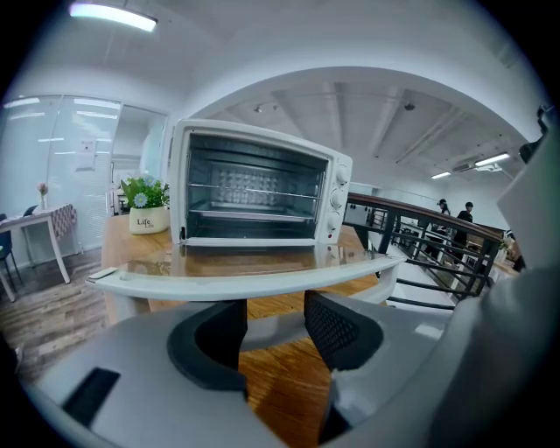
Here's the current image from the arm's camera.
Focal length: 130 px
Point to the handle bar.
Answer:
<272, 335>
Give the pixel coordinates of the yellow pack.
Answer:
No yellow pack in view, so I can't say.
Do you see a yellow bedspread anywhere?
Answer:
no
